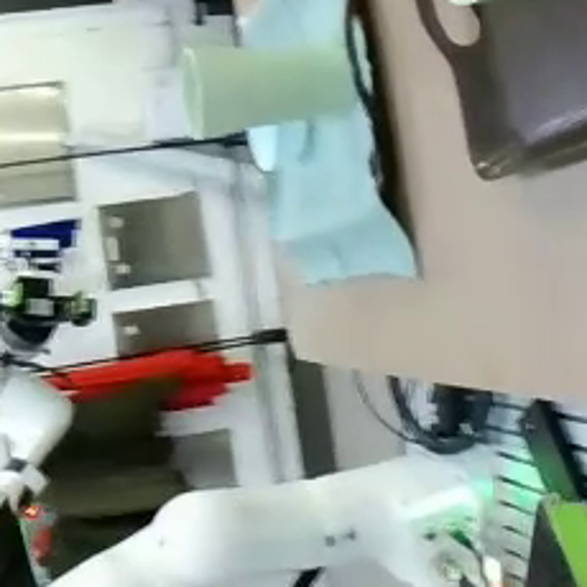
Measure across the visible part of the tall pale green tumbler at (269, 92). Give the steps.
True size ≈ 7.2 cm
Opposite edges: (264, 48), (273, 124)
Size in pixels = √((273 - 264)² + (124 - 48)²) = 77 px
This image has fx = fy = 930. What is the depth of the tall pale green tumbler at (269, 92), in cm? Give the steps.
Depth = focal length · true size / size in pixels = 930 · 7.2 / 77 = 87.0 cm
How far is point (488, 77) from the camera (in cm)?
62.8
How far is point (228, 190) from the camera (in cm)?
462.3
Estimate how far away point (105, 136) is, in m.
4.46
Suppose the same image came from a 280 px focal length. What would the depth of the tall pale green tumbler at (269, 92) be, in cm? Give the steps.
Depth = focal length · true size / size in pixels = 280 · 7.2 / 77 = 26.2 cm
